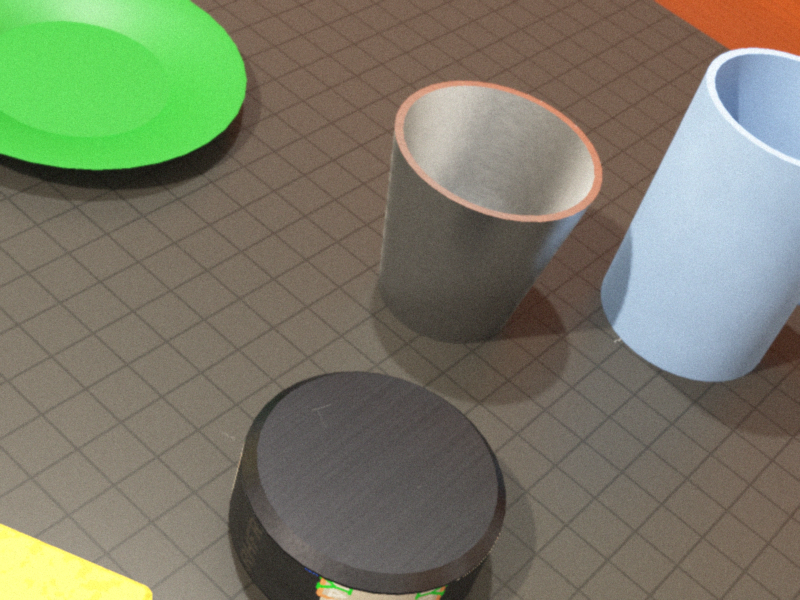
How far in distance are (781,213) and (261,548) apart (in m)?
0.216

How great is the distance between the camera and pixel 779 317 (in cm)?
49.9

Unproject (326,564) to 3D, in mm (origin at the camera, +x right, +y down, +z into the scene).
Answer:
(-21, 77, 374)

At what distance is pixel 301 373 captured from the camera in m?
0.467

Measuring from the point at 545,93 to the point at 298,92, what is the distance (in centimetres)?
12.7

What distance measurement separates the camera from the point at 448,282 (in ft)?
1.534

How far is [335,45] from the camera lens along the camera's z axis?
2.027 feet

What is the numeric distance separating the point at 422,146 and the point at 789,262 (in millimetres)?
143

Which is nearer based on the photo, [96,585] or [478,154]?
[96,585]

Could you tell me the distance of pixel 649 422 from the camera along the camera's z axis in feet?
1.617

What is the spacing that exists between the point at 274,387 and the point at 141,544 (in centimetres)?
8.2

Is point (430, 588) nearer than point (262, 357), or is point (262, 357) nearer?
point (430, 588)

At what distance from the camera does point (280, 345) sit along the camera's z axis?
47.5 cm

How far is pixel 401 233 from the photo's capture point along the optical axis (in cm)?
46.8

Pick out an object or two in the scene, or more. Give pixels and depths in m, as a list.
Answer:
- can [364,493]: 0.393 m

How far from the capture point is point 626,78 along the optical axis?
2.167 feet

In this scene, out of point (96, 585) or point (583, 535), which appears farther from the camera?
point (583, 535)

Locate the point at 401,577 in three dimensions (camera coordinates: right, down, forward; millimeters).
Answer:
(0, 81, 376)
